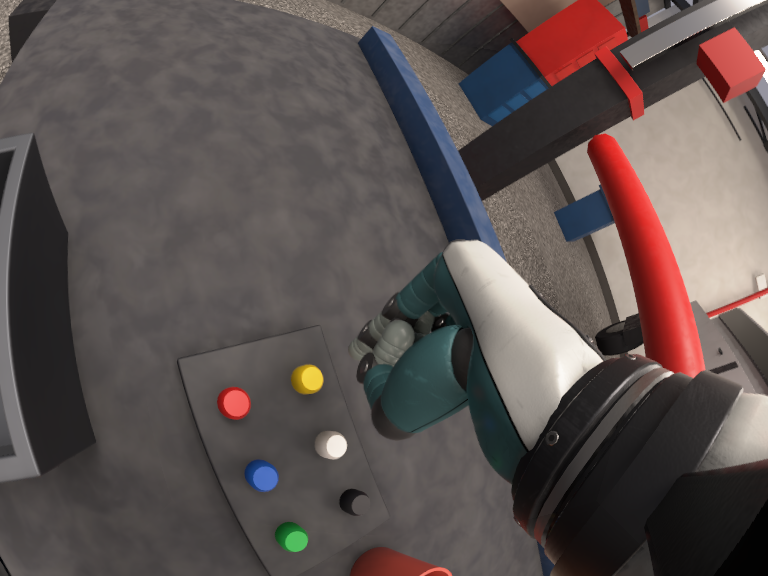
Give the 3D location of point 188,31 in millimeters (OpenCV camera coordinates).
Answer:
(-305, -401, 305)

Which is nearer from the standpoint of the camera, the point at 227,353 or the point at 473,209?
the point at 227,353

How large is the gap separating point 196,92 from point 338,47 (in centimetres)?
38.0

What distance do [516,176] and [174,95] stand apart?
173.7cm

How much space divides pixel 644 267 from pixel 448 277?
0.967 m

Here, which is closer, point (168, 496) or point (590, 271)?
point (168, 496)

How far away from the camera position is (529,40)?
2.811 meters

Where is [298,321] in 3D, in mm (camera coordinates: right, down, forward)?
(-85, 33, 303)

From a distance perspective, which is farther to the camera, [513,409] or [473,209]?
[473,209]

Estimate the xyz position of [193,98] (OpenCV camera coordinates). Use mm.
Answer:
(-237, -236, 291)

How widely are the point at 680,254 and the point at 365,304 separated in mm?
6406

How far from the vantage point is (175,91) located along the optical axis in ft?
0.906

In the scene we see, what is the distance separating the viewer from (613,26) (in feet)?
6.546

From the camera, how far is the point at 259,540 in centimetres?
18.8

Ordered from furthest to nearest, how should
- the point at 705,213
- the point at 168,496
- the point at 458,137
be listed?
the point at 705,213, the point at 458,137, the point at 168,496

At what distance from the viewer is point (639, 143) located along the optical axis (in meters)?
4.026

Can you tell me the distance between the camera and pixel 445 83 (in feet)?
10.917

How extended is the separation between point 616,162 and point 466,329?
4.579 ft

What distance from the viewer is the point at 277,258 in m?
0.310

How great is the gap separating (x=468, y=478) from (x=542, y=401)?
0.397 metres

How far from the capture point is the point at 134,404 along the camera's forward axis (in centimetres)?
18.2

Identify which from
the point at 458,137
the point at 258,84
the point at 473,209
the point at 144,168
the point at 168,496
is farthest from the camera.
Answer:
the point at 458,137

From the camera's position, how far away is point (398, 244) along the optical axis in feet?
1.416
